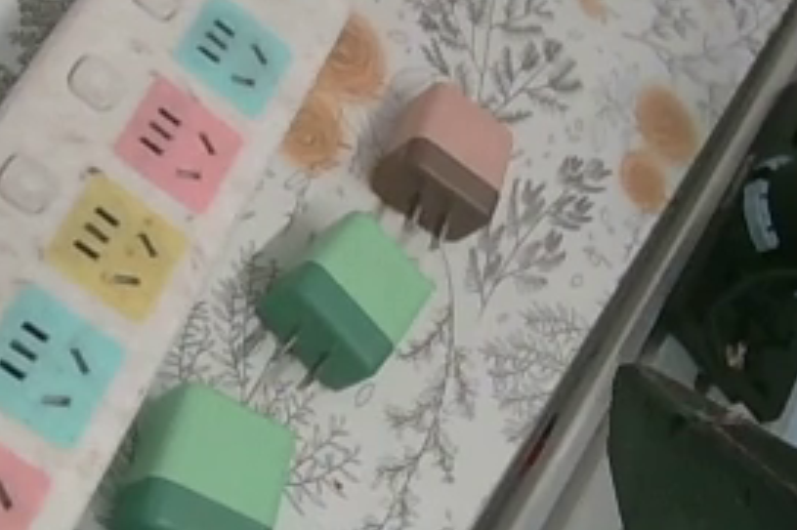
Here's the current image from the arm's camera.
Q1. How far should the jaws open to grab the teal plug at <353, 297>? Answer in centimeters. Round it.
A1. Maybe 5 cm.

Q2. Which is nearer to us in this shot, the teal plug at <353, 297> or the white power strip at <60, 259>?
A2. Closer: the white power strip

